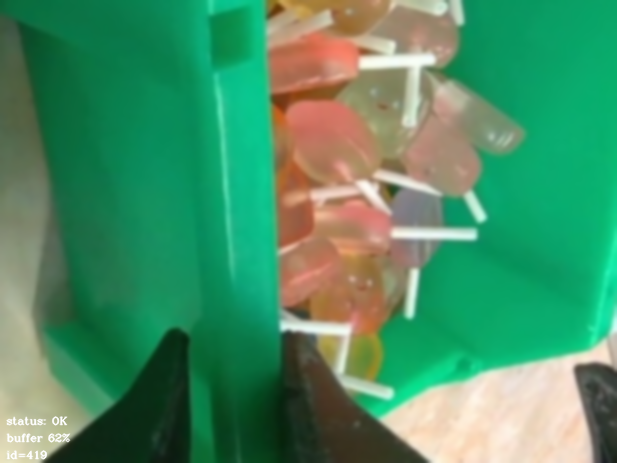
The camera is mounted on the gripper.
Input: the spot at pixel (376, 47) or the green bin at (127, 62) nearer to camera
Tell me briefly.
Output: the green bin at (127, 62)
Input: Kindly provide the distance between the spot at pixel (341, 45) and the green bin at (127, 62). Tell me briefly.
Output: Approximately 5.7 centimeters.
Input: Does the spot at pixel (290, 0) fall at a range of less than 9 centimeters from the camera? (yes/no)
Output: no
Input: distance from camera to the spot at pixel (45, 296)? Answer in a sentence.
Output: That's 18.3 centimeters.
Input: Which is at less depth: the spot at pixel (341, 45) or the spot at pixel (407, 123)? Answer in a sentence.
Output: The nearer one is the spot at pixel (341, 45).
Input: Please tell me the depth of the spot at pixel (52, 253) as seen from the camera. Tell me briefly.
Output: Around 18.1 centimeters.
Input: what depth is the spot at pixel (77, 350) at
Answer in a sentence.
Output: That's 17.9 centimeters.
